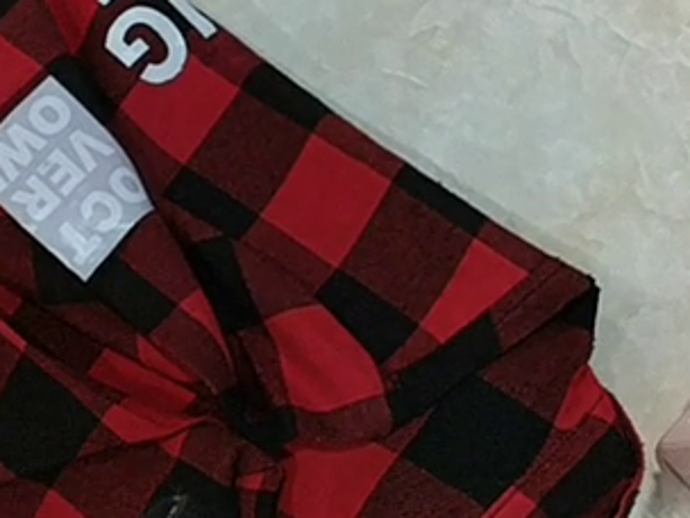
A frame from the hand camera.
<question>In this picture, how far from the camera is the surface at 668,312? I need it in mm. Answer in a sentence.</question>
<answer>The estimated depth of the surface at 668,312 from the camera is 296 millimetres.</answer>
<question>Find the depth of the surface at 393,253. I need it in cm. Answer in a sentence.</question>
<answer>The range from the camera to the surface at 393,253 is 28.5 centimetres.</answer>
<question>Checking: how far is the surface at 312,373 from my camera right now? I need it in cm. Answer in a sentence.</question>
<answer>The distance between the lens and the surface at 312,373 is 26.8 centimetres.</answer>
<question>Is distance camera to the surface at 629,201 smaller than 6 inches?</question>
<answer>Nope</answer>
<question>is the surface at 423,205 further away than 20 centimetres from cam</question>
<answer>Yep</answer>
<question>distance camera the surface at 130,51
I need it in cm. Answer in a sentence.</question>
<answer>The depth of the surface at 130,51 is 31.0 centimetres.</answer>
